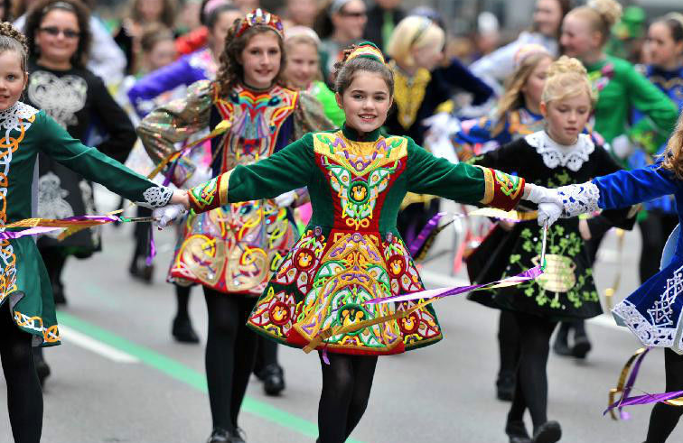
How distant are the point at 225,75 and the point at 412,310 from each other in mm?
2769

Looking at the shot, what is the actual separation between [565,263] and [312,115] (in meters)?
1.42

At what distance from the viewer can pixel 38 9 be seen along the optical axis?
14584mm

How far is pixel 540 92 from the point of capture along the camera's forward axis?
1460cm

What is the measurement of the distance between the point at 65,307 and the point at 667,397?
9174mm

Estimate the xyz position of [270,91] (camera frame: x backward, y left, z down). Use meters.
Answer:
(-12.57, 0.34, -0.63)

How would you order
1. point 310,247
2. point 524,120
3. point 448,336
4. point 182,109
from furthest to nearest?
point 448,336
point 524,120
point 182,109
point 310,247

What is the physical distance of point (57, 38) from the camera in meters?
14.3

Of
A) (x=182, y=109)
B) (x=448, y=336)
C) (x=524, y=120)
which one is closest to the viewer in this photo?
(x=182, y=109)

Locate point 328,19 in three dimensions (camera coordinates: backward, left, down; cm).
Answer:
(-2159, 11, -169)

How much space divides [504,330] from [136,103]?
141 inches

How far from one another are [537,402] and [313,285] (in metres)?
2.15

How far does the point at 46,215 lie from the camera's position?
14211 millimetres

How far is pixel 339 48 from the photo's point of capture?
20648mm

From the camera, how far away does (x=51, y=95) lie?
1429 cm

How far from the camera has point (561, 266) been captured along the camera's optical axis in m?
12.5

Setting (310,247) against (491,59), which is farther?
(491,59)

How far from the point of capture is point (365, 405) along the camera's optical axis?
10557 millimetres

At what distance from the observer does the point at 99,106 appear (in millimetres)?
14576

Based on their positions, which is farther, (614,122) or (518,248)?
(614,122)

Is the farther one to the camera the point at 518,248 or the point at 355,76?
the point at 518,248

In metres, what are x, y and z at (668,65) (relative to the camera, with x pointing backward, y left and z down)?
(-18.64, -2.35, -1.13)

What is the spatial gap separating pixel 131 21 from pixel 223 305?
13.2m
